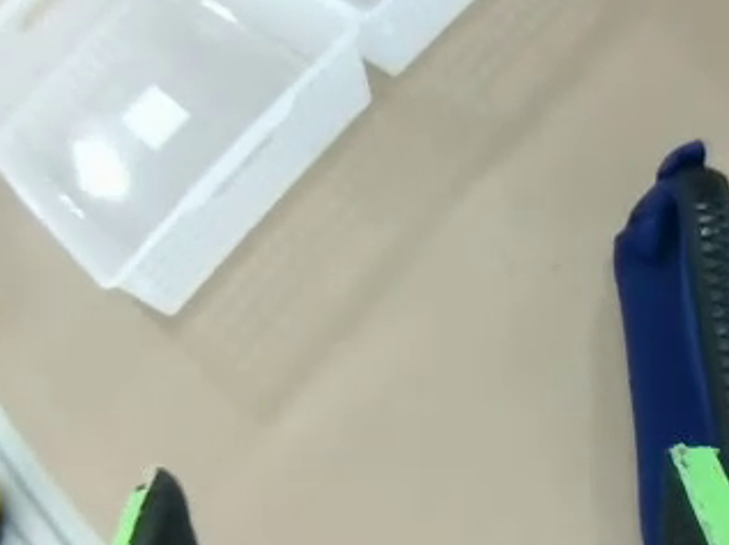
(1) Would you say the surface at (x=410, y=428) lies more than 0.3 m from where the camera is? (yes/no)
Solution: yes
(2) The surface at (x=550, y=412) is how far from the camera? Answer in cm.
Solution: 44.5 cm
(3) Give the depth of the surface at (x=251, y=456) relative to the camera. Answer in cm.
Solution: 48.1 cm
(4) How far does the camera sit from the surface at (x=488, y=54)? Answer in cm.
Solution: 55.8 cm
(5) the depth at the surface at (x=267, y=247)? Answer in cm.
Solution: 53.6 cm
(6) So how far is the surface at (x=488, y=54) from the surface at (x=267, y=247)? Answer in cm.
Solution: 19.8 cm
